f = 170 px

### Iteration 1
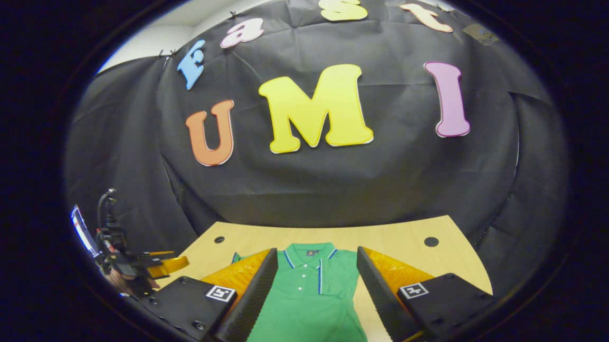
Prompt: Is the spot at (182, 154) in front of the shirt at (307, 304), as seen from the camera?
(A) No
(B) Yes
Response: A

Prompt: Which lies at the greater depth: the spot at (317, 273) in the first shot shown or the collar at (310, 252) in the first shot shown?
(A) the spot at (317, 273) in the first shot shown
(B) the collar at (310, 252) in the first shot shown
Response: B


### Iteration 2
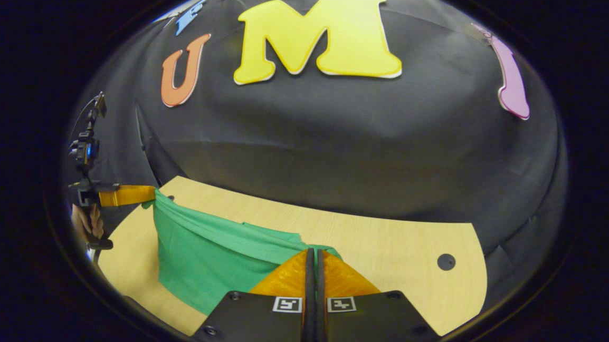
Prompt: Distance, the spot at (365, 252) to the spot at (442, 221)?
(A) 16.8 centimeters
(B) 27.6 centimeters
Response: B


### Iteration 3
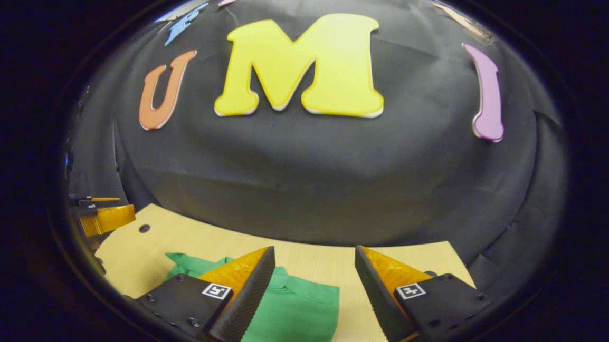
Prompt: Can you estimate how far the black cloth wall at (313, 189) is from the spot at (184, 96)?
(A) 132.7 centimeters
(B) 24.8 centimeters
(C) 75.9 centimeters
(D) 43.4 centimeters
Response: D

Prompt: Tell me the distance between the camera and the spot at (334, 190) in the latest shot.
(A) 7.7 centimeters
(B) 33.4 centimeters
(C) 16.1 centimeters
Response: B

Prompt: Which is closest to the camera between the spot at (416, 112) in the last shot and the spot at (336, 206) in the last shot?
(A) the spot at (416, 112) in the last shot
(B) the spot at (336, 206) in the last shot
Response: A

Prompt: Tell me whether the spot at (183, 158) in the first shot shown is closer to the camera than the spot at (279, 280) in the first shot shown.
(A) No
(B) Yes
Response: A

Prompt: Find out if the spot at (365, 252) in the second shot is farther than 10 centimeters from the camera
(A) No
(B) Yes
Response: B

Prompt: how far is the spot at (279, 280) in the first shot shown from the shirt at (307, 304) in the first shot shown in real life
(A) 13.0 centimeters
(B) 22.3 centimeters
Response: A

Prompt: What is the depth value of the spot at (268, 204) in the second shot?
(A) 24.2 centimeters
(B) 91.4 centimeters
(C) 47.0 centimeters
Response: C

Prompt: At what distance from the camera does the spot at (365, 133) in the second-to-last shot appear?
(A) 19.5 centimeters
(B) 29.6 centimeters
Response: B

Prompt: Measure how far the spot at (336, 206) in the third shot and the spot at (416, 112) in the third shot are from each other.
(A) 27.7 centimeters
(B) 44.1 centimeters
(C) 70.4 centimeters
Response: A

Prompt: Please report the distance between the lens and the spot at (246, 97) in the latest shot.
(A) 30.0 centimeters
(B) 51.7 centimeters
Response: A

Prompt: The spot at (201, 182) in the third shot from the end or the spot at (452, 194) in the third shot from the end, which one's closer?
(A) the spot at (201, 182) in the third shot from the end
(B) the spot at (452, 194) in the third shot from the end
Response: B

